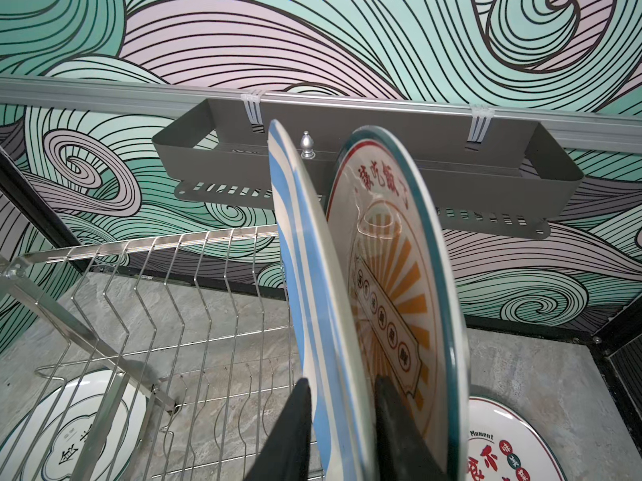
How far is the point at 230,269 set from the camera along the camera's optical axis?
2.126 ft

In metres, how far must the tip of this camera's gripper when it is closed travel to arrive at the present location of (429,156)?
0.31

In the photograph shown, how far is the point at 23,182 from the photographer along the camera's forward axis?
23.36 inches

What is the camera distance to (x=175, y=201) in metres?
0.55

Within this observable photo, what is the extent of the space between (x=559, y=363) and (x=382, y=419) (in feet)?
2.00

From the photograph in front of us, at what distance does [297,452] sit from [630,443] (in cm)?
62.5

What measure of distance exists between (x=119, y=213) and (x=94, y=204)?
49mm

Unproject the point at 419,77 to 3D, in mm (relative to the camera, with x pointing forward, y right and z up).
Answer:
(314, 119, 183)

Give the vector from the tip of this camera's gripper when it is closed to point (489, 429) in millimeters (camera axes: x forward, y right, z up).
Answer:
(312, 258, -229)

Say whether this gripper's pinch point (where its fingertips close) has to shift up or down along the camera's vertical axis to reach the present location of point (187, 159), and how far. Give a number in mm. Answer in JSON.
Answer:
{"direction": "up", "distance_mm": 123}

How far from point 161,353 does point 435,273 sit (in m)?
0.60

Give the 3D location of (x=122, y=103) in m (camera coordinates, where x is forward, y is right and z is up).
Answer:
(0.402, -0.276, 0.180)

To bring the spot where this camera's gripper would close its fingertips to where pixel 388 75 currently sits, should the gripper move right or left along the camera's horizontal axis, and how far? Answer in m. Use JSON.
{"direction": "right", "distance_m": 0.076}

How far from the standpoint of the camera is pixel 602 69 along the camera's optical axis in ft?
0.86

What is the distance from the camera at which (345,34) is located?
30.6 centimetres

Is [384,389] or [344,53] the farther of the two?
[344,53]

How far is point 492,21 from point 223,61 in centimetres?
31.6

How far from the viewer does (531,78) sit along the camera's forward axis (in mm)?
285

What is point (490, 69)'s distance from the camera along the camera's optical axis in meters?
0.29

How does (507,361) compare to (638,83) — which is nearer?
(638,83)

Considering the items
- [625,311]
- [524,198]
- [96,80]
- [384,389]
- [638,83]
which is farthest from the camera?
[625,311]

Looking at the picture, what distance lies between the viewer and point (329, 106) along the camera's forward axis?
1.063ft

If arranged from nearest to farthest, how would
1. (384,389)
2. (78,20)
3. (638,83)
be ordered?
(384,389) < (638,83) < (78,20)

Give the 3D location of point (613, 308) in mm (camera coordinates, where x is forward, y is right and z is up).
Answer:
(470, 559, -123)

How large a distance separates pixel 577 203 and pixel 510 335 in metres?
0.27

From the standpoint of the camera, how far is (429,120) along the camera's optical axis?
0.31 m

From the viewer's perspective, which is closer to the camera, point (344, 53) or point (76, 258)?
point (76, 258)
